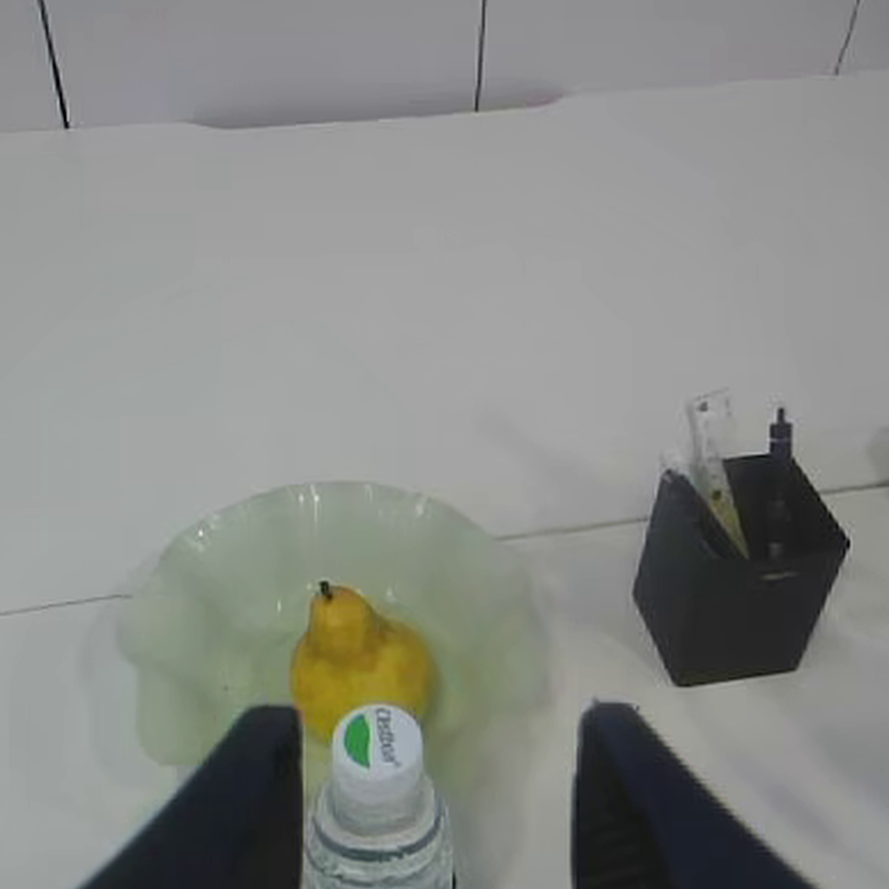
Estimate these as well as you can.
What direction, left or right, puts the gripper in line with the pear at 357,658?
Easy: left.
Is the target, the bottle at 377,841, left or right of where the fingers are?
Left, no doubt.
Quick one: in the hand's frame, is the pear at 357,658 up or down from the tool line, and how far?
For the arm to point straight at the pear at 357,658, its up/down shift in the gripper frame is 20.0 cm down.
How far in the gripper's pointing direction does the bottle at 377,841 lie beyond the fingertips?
Around 22.4 cm forward.
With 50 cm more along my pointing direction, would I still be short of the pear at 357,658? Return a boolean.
False
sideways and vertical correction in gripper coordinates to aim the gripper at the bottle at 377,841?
Move the gripper 1.8 cm left and 18.5 cm down.
